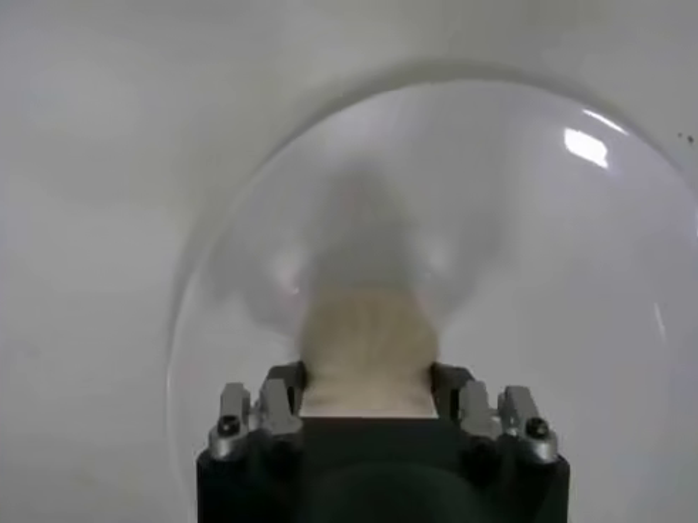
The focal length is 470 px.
camera to the plate at (567, 286) distance pls
Round it. Spell it out. Write "not visible" for anything that's not in the picture.

twenty-seven centimetres

How far from the camera would you say the spot at pixel (242, 185) is? Round it. Spell it out.

twenty-five centimetres

